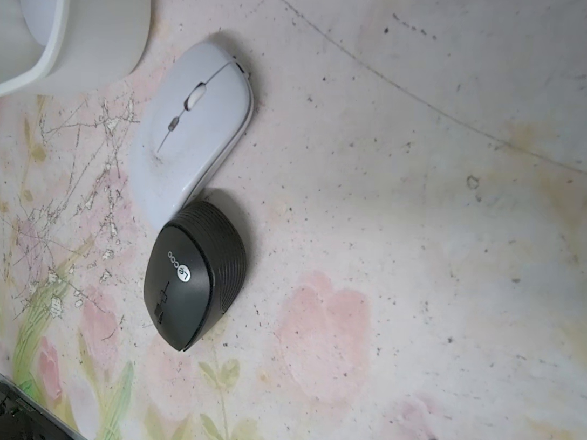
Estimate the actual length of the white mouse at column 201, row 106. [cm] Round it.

10 centimeters.

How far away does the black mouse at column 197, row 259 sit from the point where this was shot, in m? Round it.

0.20 meters.

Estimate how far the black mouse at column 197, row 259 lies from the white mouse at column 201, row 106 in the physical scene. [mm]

75 millimeters.

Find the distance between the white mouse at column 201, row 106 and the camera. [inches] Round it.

7 inches.

